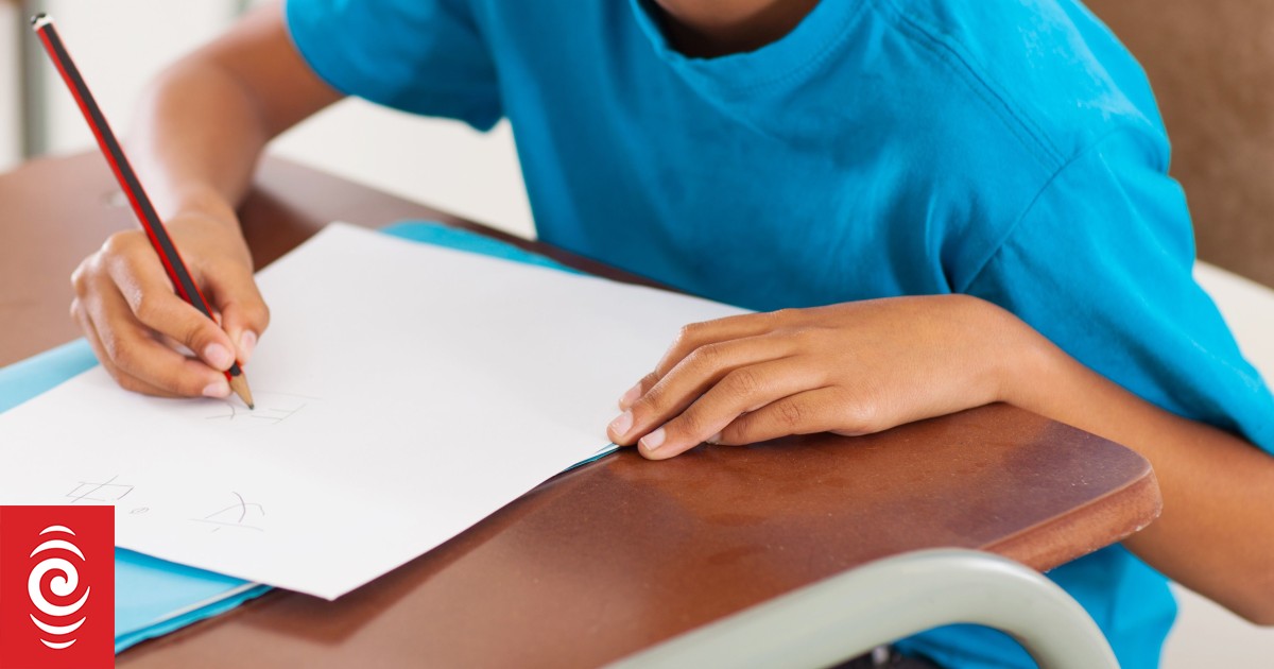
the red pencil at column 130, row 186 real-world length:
165 millimeters
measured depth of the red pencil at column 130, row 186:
719 millimeters
